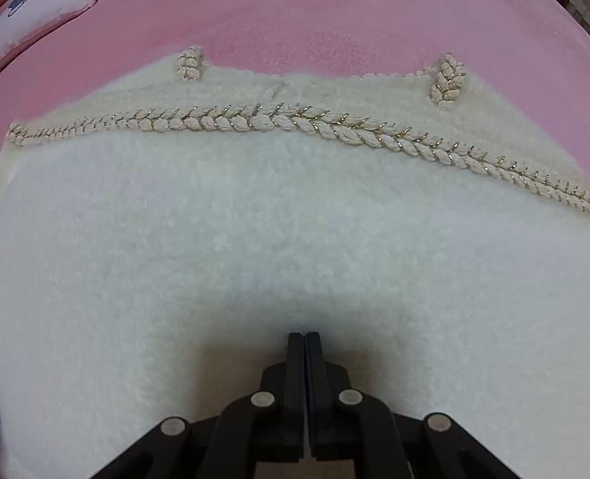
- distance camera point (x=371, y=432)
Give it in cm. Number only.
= 5.7
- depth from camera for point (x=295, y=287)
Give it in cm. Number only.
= 13.5
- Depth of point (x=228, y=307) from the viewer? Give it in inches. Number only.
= 5.3
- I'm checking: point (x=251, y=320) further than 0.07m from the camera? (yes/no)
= Yes.
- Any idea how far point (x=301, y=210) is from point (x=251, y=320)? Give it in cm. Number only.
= 6.0
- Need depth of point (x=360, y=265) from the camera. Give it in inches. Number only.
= 5.4
